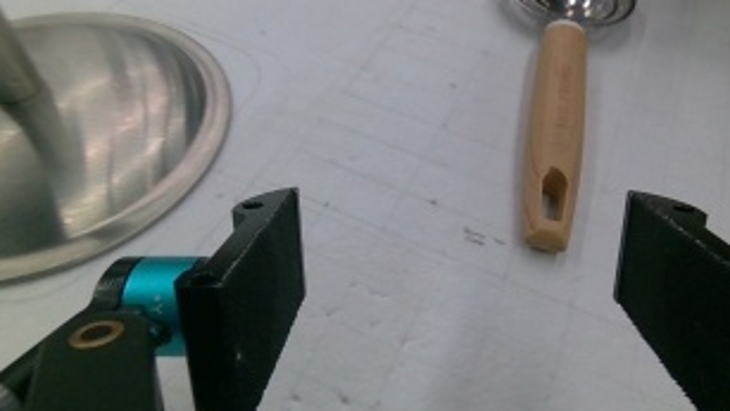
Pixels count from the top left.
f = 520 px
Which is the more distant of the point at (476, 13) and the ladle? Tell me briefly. It would be the point at (476, 13).
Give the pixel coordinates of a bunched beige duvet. This image doesn't seem to have a bunched beige duvet in it.
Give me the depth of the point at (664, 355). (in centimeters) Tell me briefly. 8.6 centimetres.
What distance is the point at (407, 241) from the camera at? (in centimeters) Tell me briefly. The camera is 19.1 centimetres from the point at (407, 241).
